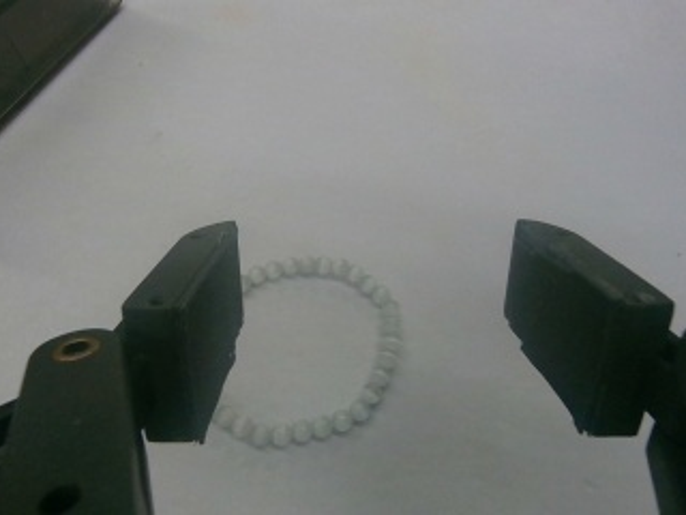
[INFO] more distant of the spot at (x=299, y=192) / the spot at (x=412, y=297): The spot at (x=299, y=192)
[INFO] depth at the spot at (x=339, y=398): 138 mm
[INFO] the spot at (x=339, y=398) distance from the spot at (x=412, y=297): 42 mm
[INFO] more remote of the spot at (x=333, y=314) and the spot at (x=123, y=69): The spot at (x=123, y=69)
